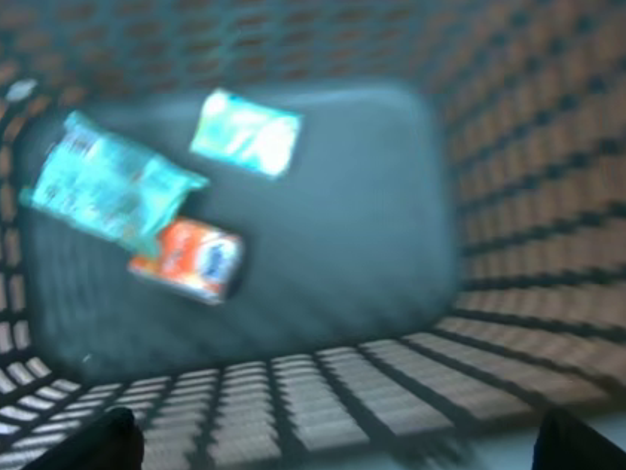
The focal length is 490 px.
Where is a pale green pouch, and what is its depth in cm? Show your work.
Position in the image: (110, 186)
Endpoints: (48, 157), (171, 219)
Size in pixels = sqrt((171 - 48)^2 + (219 - 157)^2) = 138 px
Physical size: about 11.1 cm
Distance = focal length * physical size / size in pixels = 490 * 11.1 / 138 = 39.4 cm
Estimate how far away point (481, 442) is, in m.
0.191
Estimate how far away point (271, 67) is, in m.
0.381
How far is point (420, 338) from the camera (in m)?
0.384
